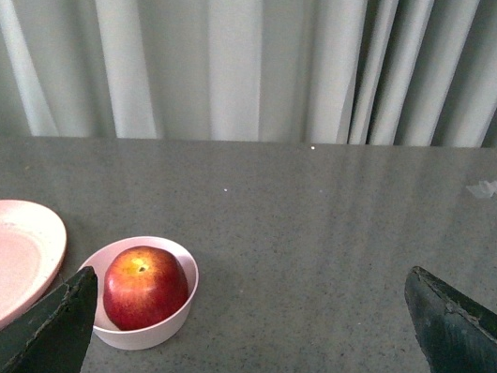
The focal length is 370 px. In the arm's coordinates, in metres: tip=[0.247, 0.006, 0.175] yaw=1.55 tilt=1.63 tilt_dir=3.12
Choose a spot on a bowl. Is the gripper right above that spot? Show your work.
Bowl: at (143, 338)
Where the gripper would land: below the picture
Error right in the picture: about -0.085 m
Error up in the picture: about 0.163 m
Picture right, in the arm's axes = (cos(yaw), sin(yaw)) = (cos(1.55), sin(1.55)) = (0.021, 1.000)
Picture up, in the arm's axes = (-sin(yaw), cos(yaw)) = (-1.000, 0.021)
Move = error right * picture right + error up * picture up = -0.085 * (0.021, 1.000) + 0.163 * (-1.000, 0.021) = (-0.165, -0.082) m
Target = tip + move = (0.247, 0.006) + (-0.165, -0.082) = (0.082, -0.076) m
Length of the move = sqrt((-0.165)^2 + (-0.082)^2) = 0.184 m
Lined up (within 0.02 m)? 0.184 >= 0.02, so no
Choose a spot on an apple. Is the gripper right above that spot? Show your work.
Apple: at (146, 290)
Where the gripper would land: below the picture
Error right in the picture: about -0.081 m
Error up in the picture: about 0.181 m
Picture right, in the arm's axes = (cos(yaw), sin(yaw)) = (cos(1.55), sin(1.55)) = (0.021, 1.000)
Picture up, in the arm's axes = (-sin(yaw), cos(yaw)) = (-1.000, 0.021)
Move = error right * picture right + error up * picture up = -0.081 * (0.021, 1.000) + 0.181 * (-1.000, 0.021) = (-0.183, -0.077) m
Target = tip + move = (0.247, 0.006) + (-0.183, -0.077) = (0.064, -0.071) m
Length of the move = sqrt((-0.183)^2 + (-0.077)^2) = 0.199 m
Lined up (within 0.02 m)? 0.199 >= 0.02, so no
